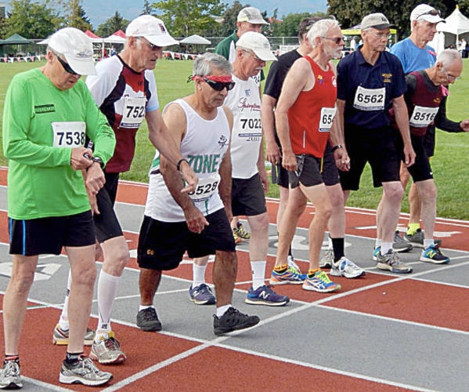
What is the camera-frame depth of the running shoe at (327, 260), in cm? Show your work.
Edge pixels: (328, 248), (326, 269)
Physical size across the view ~ 20.1 cm
Apparent size = sqrt((328 - 326)**2 + (269 - 248)**2) = 21 px
Focal length ~ 900 px
Depth = focal length * physical size / apparent size = 900 * 20.1 / 21 = 861.4 cm
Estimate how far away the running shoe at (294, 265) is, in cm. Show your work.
Edge pixels: (288, 255), (299, 274)
Physical size across the view ~ 19.9 cm
Apparent size = sqrt((299 - 288)**2 + (274 - 255)**2) = 22 px
Depth = focal length * physical size / apparent size = 900 * 19.9 / 22 = 814.1 cm
